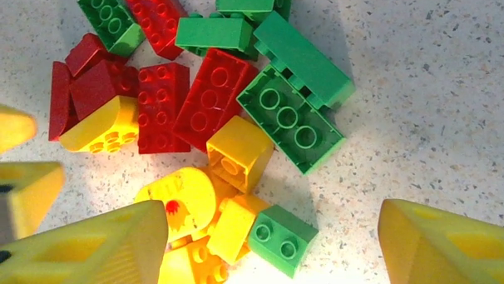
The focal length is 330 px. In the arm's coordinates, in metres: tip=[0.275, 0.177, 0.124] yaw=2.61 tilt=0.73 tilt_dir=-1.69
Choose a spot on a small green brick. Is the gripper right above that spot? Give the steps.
Small green brick: pixel (282, 236)
Where the gripper would land: (335, 187)
Gap right in the picture ≈ -0.025 m
Gap up in the picture ≈ -0.024 m
Picture right, in the arm's axes = (cos(yaw), sin(yaw)) = (cos(2.61), sin(2.61)) = (-0.862, 0.507)
Picture up, in the arm's axes = (-sin(yaw), cos(yaw)) = (-0.507, -0.862)
Move = gap right × picture right + gap up × picture up = -0.025 × (-0.862, 0.507) + (-0.024) × (-0.507, -0.862) = (0.034, 0.008) m
Goal = tip + move = (0.275, 0.177) + (0.034, 0.008) = (0.309, 0.185) m
Distance to move = √(0.034² + 0.008²) = 0.035 m
Lined up (within 0.02 m)? 0.035 ≥ 0.02, so no
